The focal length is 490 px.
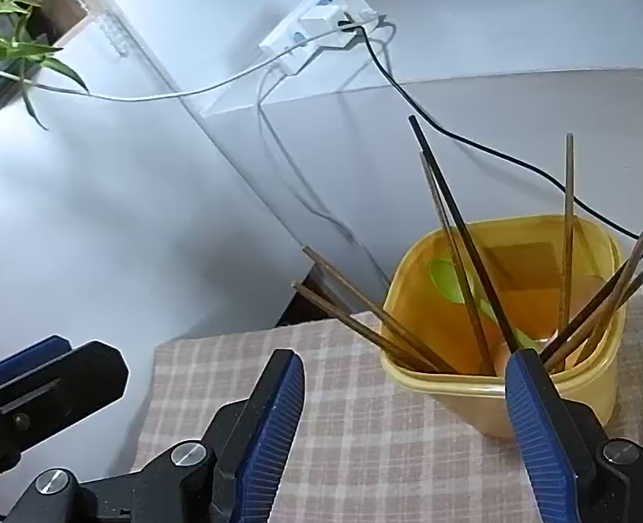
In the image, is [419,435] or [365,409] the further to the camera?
[365,409]

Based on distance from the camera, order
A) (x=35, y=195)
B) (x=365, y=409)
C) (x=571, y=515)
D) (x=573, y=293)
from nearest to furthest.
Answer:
(x=571, y=515)
(x=573, y=293)
(x=365, y=409)
(x=35, y=195)

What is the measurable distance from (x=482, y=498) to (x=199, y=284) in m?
0.47

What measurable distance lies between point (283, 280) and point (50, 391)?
0.65 metres

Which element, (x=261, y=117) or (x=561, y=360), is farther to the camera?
(x=261, y=117)

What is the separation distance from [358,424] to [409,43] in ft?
1.17

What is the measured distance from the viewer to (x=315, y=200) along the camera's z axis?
63.5cm

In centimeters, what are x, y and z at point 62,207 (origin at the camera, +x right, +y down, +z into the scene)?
(-31.0, -5.8, 51.6)

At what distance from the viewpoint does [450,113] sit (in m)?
0.37

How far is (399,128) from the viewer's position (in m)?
0.43

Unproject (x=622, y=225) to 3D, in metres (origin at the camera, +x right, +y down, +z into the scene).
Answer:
(0.243, -0.028, 0.339)

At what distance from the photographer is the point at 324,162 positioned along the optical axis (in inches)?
21.58

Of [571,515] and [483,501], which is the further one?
[483,501]

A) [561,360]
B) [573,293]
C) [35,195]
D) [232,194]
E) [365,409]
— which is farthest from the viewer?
[232,194]

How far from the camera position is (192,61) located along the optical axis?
0.59 metres

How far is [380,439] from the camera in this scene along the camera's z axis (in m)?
0.40

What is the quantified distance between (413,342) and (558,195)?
20.6 centimetres

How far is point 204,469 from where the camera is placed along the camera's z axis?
77 millimetres

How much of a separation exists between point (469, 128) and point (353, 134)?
0.14 meters

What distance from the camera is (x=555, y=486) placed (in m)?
0.07

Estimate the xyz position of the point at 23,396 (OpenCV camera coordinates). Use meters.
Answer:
(-0.083, 0.037, 0.112)

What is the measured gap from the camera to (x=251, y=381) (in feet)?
1.71

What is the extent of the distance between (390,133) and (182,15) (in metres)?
0.35
